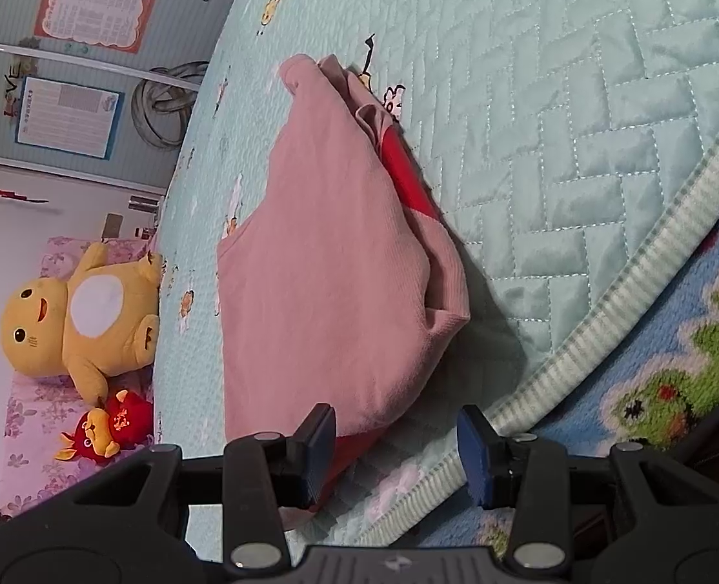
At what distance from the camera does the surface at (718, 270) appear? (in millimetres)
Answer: Looks like 111 millimetres.
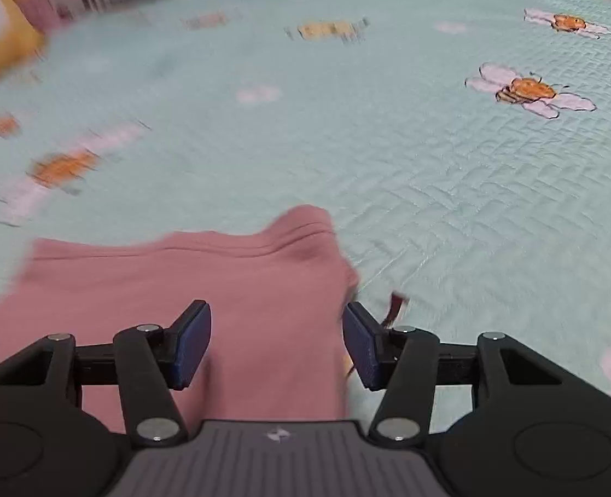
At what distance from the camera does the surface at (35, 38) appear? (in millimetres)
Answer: Looks like 1000 millimetres.
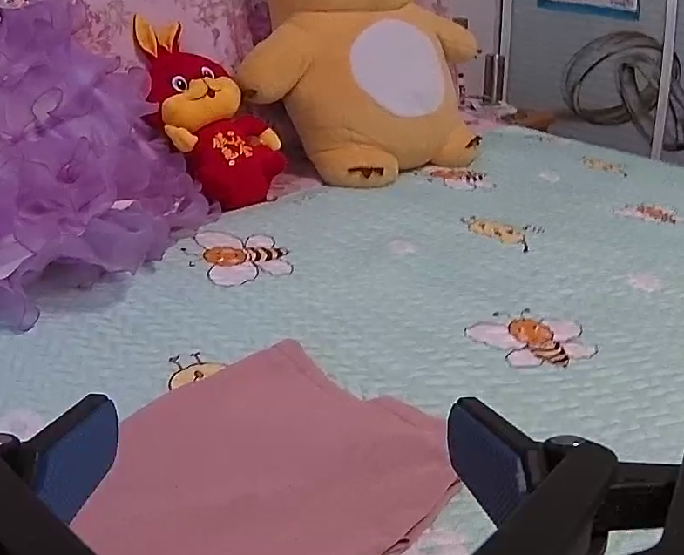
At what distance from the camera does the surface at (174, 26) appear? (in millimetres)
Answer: Looks like 1109 millimetres.
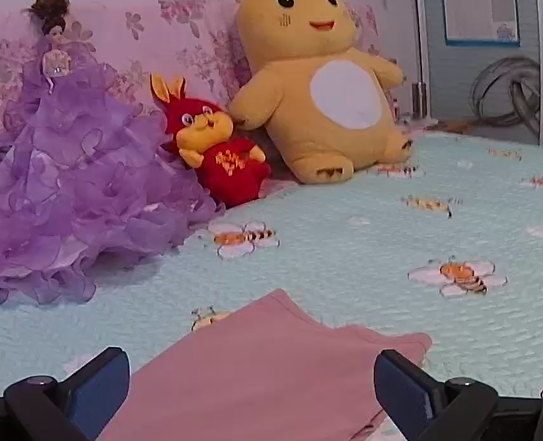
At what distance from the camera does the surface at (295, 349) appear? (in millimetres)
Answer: Looks like 512 millimetres.
